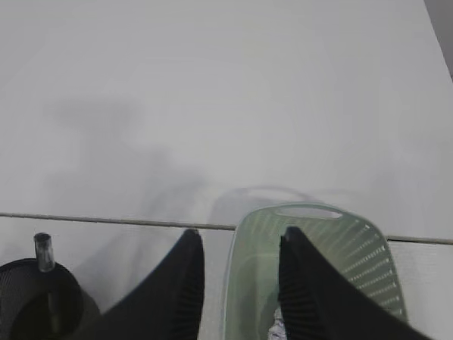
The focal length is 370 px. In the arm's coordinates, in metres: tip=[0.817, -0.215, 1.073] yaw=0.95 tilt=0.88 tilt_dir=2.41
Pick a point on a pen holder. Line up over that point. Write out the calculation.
Pen holder: at (34, 297)
Spot straight below the gripper: (198, 308)
Error right in the picture ~ -0.152 m
Error up in the picture ~ 0.009 m
Picture right, in the arm's axes = (cos(yaw), sin(yaw)) = (cos(0.95), sin(0.95)) = (0.582, 0.813)
Picture up, in the arm's axes = (-sin(yaw), cos(yaw)) = (-0.813, 0.582)
Move = error right * picture right + error up * picture up = -0.152 * (0.582, 0.813) + 0.009 * (-0.813, 0.582) = (-0.096, -0.118) m
New position = tip + move = (0.817, -0.215) + (-0.096, -0.118) = (0.721, -0.333) m
Distance to move = sqrt((-0.096)**2 + (-0.118)**2) = 0.152 m
Already lined up (within 0.02 m)? 0.152 >= 0.02, so no
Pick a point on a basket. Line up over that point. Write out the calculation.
Basket: at (350, 250)
Spot straight below the gripper: (198, 308)
Error right in the picture ~ 0.150 m
Error up in the picture ~ 0.050 m
Picture right, in the arm's axes = (cos(yaw), sin(yaw)) = (cos(0.95), sin(0.95)) = (0.582, 0.813)
Picture up, in the arm's axes = (-sin(yaw), cos(yaw)) = (-0.813, 0.582)
Move = error right * picture right + error up * picture up = 0.150 * (0.582, 0.813) + 0.050 * (-0.813, 0.582) = (0.047, 0.151) m
New position = tip + move = (0.817, -0.215) + (0.047, 0.151) = (0.864, -0.064) m
Distance to move = sqrt(0.047**2 + 0.151**2) = 0.158 m
Already lined up (within 0.02 m)? 0.158 >= 0.02, so no
